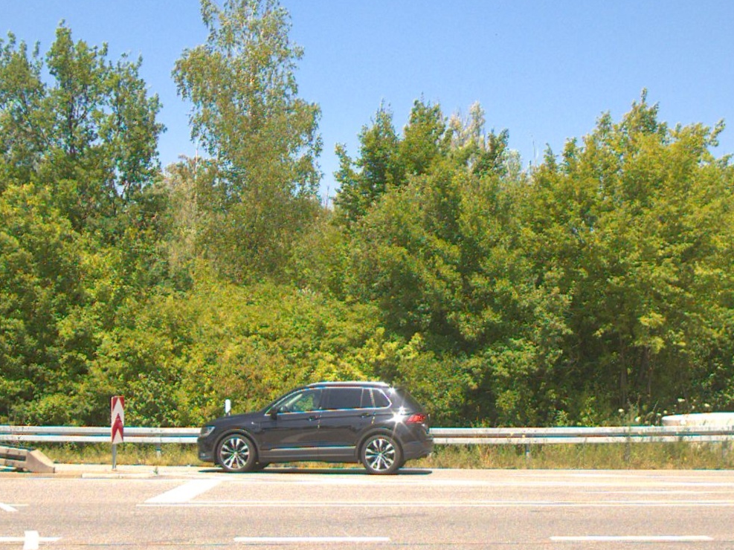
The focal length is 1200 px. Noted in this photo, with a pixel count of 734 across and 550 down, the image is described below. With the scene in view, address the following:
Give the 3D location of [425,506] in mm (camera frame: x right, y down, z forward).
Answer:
(691, 2606, 14093)

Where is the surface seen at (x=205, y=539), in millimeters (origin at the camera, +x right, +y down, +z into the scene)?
(-1460, 2290, 10765)

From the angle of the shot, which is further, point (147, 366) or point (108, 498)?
point (147, 366)

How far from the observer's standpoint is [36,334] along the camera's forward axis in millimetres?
29436

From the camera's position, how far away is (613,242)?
96.0 ft

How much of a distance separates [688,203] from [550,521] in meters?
16.5

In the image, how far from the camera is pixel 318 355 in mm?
26993

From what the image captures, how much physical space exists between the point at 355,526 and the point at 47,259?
1911 cm

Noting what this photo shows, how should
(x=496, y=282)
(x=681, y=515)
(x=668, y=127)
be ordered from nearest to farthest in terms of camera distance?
(x=681, y=515), (x=496, y=282), (x=668, y=127)

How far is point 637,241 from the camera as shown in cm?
2739

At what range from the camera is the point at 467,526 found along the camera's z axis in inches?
469

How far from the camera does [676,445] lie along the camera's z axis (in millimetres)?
24514

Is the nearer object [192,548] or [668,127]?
[192,548]

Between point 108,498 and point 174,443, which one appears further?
point 174,443

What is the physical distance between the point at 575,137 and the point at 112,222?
12.9m

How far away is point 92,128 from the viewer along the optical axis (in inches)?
1367

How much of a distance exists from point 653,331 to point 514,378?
4530 mm

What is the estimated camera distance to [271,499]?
590 inches

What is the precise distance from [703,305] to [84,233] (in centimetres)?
1737

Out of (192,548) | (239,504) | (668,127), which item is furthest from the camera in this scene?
(668,127)

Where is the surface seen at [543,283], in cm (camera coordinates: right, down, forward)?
(451, 21, 3081)

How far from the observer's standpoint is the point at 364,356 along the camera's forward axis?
27.4 m

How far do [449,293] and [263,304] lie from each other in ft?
29.7
